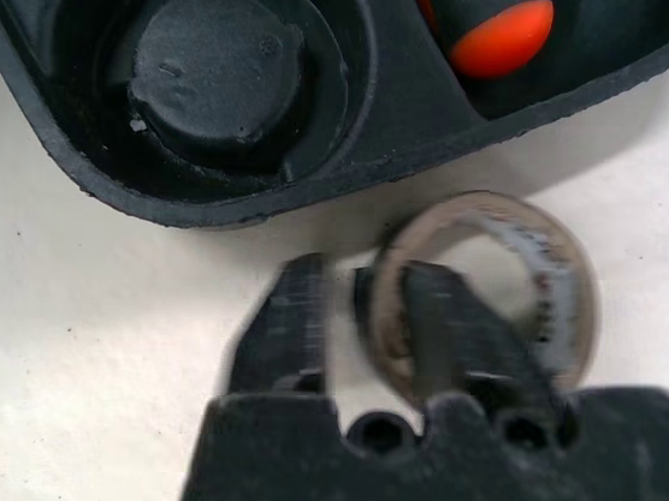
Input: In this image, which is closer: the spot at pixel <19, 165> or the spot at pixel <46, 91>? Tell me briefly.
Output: Closer: the spot at pixel <46, 91>
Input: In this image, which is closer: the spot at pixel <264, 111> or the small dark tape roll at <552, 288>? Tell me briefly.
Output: Closer: the spot at pixel <264, 111>
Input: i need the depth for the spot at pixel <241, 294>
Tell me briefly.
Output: That's 10 cm.
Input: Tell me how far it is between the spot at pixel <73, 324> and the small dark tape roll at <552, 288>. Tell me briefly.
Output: About 11 cm.
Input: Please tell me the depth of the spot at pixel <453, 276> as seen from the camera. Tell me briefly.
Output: Its depth is about 10 cm.
